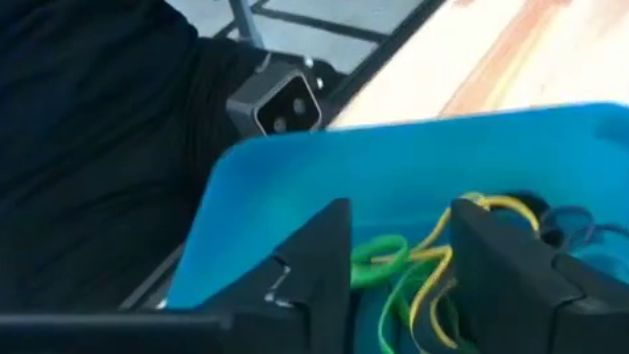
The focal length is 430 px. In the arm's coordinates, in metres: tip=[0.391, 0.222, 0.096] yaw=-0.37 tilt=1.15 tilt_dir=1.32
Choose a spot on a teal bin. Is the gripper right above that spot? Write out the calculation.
Teal bin: pixel (584, 152)
Spot straight below the gripper: (449, 340)
Gap right in the picture ≈ 0.069 m
Gap up in the picture ≈ 0.069 m
Picture right, in the arm's axes = (cos(yaw), sin(yaw)) = (cos(-0.37), sin(-0.37)) = (0.932, -0.362)
Picture up, in the arm's axes = (-sin(yaw), cos(yaw)) = (0.362, 0.932)
Move = gap right × picture right + gap up × picture up = 0.069 × (0.932, -0.362) + 0.069 × (0.362, 0.932) = (0.089, 0.039) m
New position = tip + move = (0.391, 0.222) + (0.089, 0.039) = (0.480, 0.261) m
Length of the move = √(0.089² + 0.039²) = 0.097 m
Lined up (within 0.02 m)? 0.097 ≥ 0.02, so no
